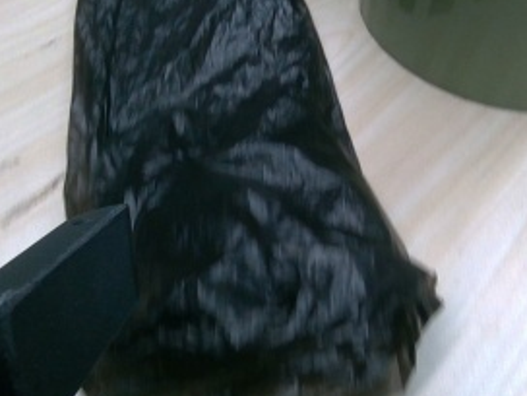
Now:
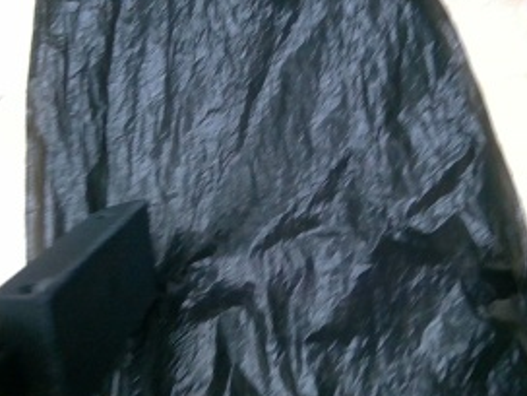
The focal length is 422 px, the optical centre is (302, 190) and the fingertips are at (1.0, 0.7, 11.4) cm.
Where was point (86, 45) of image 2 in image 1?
[106, 5]
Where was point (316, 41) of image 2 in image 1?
[230, 9]
